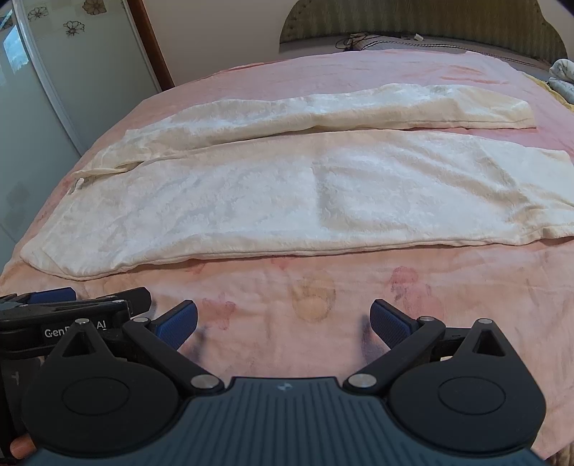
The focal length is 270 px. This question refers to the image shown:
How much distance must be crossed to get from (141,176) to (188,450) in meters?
0.403

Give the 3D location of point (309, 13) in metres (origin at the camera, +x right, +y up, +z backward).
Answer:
(0.117, 1.174, -1.014)

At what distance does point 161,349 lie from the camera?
7.0cm

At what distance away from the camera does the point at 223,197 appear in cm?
27.7

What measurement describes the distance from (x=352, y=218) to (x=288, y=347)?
11.6 cm

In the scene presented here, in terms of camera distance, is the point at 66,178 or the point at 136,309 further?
the point at 66,178

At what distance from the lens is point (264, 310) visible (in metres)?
0.190

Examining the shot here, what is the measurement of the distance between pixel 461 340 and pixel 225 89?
666 mm

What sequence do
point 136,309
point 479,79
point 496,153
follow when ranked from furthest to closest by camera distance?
point 479,79 → point 496,153 → point 136,309

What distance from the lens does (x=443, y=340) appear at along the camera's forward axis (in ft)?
0.259

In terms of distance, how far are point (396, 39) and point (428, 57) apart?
594mm

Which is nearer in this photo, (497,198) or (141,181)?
(497,198)

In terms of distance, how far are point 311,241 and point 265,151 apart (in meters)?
0.156

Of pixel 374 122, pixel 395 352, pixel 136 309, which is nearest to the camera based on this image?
pixel 395 352

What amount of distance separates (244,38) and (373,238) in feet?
4.936

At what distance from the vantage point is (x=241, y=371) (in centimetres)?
16.4

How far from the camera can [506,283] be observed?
16.3 centimetres

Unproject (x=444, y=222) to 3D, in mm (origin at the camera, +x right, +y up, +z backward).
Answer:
(135, 16, -202)

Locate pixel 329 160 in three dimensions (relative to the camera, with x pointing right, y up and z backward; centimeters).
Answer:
(4.6, 8.8, -28.2)

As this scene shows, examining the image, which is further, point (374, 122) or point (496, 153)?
point (374, 122)

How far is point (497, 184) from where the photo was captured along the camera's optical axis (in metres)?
0.214

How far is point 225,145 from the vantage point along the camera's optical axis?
0.334 m

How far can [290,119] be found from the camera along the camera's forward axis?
1.007ft
